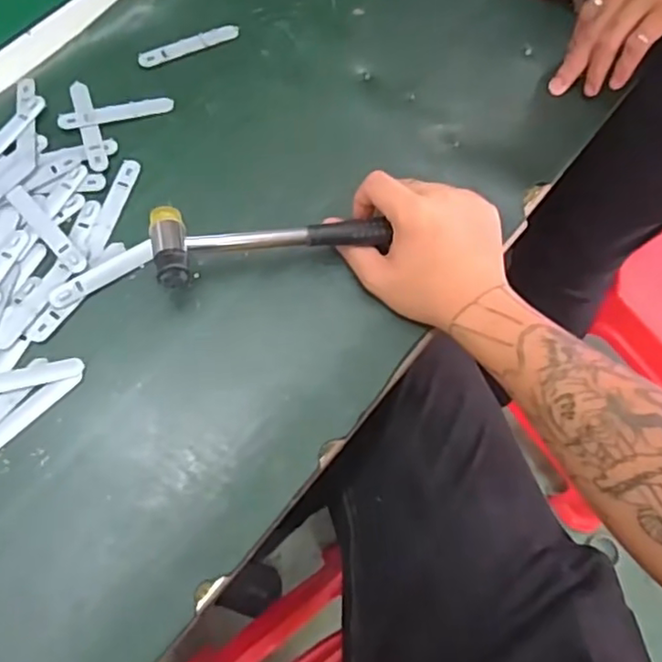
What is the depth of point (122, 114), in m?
0.53
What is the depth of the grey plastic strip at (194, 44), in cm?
56.5
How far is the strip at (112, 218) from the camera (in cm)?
49.6
